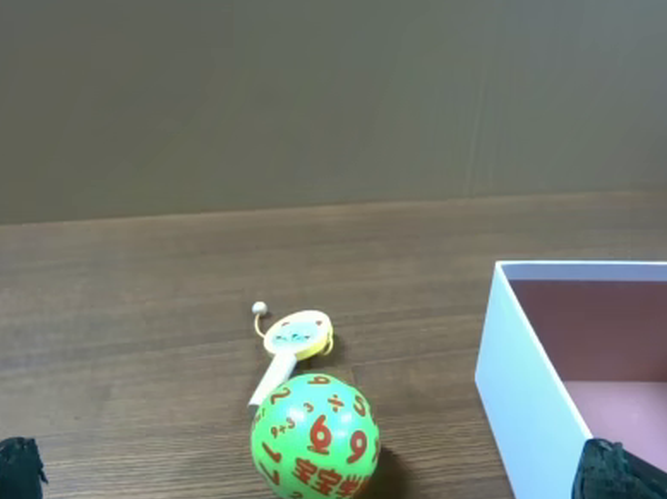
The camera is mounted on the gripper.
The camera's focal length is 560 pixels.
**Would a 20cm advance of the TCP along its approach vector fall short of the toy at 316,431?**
No

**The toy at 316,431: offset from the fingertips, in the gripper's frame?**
Right by 0.2cm, down by 10.8cm, forward by 12.7cm

